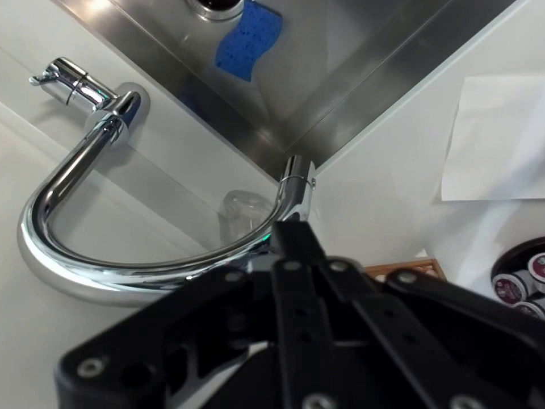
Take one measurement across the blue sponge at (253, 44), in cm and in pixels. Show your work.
Actual span ≈ 6.6 cm
Edges: (231, 30), (266, 52)
Apparent span = √((266 − 231)² + (52 − 30)²) = 41 px
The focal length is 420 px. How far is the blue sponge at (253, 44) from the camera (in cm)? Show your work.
Distance = focal length × actual span / apparent span = 420 × 6.6 / 41 = 67.6 cm
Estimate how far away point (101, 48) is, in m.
0.548
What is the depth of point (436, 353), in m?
0.084
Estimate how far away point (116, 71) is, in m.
0.561
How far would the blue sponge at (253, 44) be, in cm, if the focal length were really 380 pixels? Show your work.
Distance = focal length × actual span / apparent span = 380 × 6.6 / 41 = 61.2 cm
